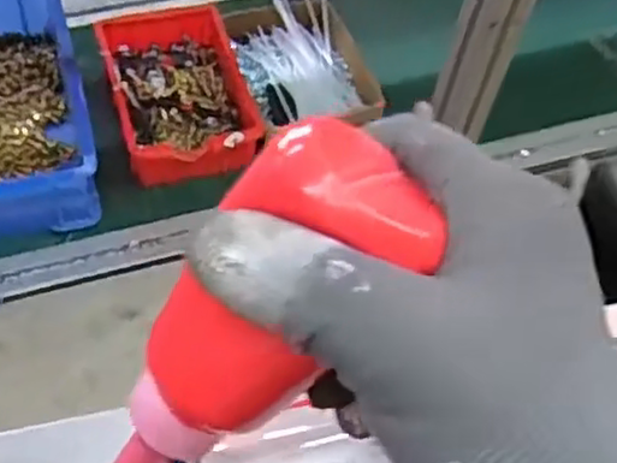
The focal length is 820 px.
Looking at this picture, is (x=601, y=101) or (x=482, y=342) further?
(x=601, y=101)

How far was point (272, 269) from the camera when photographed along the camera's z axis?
0.583 ft

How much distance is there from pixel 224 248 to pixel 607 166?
2.802 feet

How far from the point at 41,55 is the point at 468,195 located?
790 millimetres

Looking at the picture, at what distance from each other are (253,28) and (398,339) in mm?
807

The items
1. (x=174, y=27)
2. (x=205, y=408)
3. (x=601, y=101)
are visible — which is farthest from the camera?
(x=601, y=101)

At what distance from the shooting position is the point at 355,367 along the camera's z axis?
0.580 feet

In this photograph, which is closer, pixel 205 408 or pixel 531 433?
pixel 531 433

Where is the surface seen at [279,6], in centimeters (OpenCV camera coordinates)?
(-3.4, -25.4, 95.3)

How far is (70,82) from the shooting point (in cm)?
83.4

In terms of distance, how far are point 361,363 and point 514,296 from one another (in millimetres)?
36

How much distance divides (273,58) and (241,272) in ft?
2.514

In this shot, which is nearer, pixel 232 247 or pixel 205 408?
pixel 232 247

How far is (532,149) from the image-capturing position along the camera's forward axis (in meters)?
0.922

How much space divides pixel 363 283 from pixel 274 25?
804 millimetres

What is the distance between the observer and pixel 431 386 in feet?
0.570

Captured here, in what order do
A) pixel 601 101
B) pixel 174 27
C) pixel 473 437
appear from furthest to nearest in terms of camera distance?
pixel 601 101 → pixel 174 27 → pixel 473 437

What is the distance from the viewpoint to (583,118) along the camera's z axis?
0.990 m

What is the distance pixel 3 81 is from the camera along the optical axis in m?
0.866

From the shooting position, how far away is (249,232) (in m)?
0.184

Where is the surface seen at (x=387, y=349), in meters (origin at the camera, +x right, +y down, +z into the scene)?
(0.017, 0.025, 0.175)

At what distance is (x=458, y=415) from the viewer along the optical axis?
0.566ft

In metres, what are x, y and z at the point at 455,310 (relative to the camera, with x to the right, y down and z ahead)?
(0.031, 0.017, 0.176)
